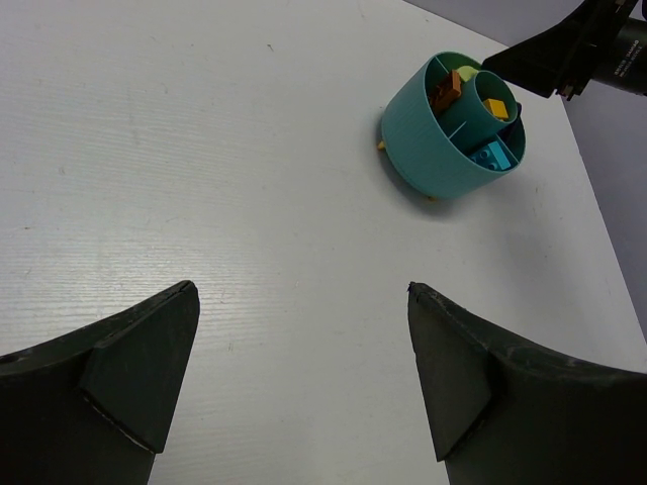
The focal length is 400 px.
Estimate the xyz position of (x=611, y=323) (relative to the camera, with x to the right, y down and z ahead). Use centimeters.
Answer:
(43.7, 11.5, 58.1)

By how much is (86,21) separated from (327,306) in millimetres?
340

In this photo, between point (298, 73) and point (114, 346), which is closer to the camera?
point (114, 346)

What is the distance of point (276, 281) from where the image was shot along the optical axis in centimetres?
36.0

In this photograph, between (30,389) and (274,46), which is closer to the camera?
(30,389)

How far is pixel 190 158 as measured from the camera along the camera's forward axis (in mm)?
359

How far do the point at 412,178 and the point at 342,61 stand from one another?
0.18 metres

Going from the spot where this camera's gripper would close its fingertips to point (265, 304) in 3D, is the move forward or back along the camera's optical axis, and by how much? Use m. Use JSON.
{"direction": "forward", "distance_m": 0.199}

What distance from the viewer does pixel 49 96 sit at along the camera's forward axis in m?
0.32

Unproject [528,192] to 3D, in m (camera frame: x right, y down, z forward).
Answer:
(0.318, -0.081, 0.590)

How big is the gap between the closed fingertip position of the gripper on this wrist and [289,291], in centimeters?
21.6

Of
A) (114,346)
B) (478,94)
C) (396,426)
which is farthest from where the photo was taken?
(478,94)

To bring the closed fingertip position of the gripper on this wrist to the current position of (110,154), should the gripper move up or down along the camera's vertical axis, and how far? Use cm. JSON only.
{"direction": "up", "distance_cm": 9.4}

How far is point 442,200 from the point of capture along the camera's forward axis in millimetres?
495

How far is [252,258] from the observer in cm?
35.7

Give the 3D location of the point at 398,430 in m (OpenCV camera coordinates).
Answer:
(0.078, 0.172, 0.369)

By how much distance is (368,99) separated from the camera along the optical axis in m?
0.49

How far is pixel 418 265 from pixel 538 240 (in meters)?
0.24

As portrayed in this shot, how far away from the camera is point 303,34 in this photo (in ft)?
1.56

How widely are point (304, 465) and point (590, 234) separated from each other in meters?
0.58

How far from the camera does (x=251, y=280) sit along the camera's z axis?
0.35 meters

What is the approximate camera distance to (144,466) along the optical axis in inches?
4.12

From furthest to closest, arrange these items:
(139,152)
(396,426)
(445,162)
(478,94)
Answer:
(478,94)
(445,162)
(396,426)
(139,152)

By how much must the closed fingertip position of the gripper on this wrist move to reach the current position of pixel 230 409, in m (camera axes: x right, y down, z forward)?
(-0.061, 0.111, 0.159)

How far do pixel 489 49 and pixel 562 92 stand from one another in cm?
33.7

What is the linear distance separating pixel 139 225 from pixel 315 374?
0.641 ft

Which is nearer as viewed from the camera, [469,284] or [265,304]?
[265,304]
